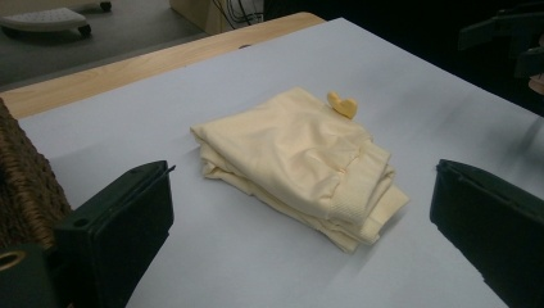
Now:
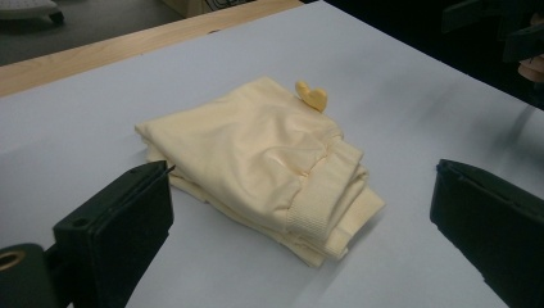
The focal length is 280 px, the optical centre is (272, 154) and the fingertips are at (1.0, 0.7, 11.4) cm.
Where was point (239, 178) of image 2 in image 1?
[286, 173]
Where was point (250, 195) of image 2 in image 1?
[298, 187]
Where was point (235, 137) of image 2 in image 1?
[276, 139]
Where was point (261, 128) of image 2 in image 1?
[297, 132]
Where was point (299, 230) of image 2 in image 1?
[340, 216]
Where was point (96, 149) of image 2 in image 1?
[155, 148]
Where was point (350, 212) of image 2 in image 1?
[380, 205]
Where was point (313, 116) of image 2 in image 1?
[344, 122]
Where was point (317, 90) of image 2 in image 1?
[348, 100]
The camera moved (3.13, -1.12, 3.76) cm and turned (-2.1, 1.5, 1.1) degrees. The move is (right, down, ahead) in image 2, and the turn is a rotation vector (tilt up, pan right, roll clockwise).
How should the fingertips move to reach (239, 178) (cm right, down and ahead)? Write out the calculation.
Match in image 1: (286, 173)
Lens distortion: small
Corrected for the turn = (286, 173) rotated by (2.1, -1.5, -1.1) degrees = (279, 162)
Disparity in x = 279 - 239 = 40 px
Pixels from centre = 279 - 272 = 7 px
Depth = (focal length × move right - pixels from centre × move ahead) / disparity = (280 × 3.13 - 7 × 3.76) / 40 = (876.4 - 26.32) / 40 = 850.08 / 40 = 21.3 cm
Right of the camera = (x - centre x) × depth / focal length = (239 - 272) × 21.3 / 280 = -2.5 cm
Down from the camera = (y - centre y) × depth / focal length = (178 - 154) × 21.3 / 280 = 1.8 cm
From the fingertips = (right, down, depth) - fingertips = (-2.5, 1.8, 21.3) - (1.0, 0.7, 11.4) = (-3.5, 1.1, 9.9) cm
Between the fingers? no
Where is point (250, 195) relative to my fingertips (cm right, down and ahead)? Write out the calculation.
Match in image 1: (298, 187)
Lens distortion: small
Corrected for the turn = (298, 187) rotated by (2.1, -1.5, -1.1) degrees = (291, 176)
Disparity in x = 291 - 250 = 41 px
Pixels from centre = 291 - 272 = 19 px
Depth = (focal length × move right - pixels from centre × move ahead) / disparity = (280 × 3.13 - 19 × 3.76) / 41 = (876.4 - 71.44) / 41 = 804.96 / 41 = 19.6 cm
Right of the camera = (x - centre x) × depth / focal length = (250 - 272) × 19.6 / 280 = -1.5 cm
Down from the camera = (y - centre y) × depth / focal length = (195 - 154) × 19.6 / 280 = 2.9 cm
From the fingertips = (right, down, depth) - fingertips = (-1.5, 2.9, 19.6) - (1.0, 0.7, 11.4) = (-2.5, 2.2, 8.2) cm
Between the fingers? no
